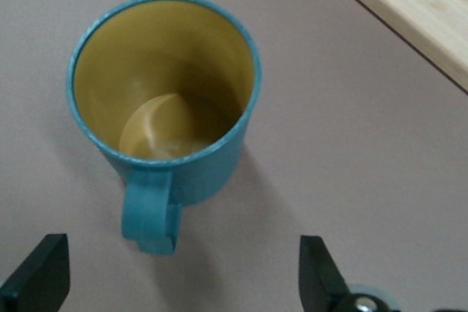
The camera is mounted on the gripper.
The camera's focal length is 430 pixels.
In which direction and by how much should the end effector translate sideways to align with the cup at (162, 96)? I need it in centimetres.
Roughly 2.2 centimetres to the left.

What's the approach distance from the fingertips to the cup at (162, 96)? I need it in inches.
Estimated 4.9 inches.

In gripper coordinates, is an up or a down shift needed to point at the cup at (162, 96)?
Go up.

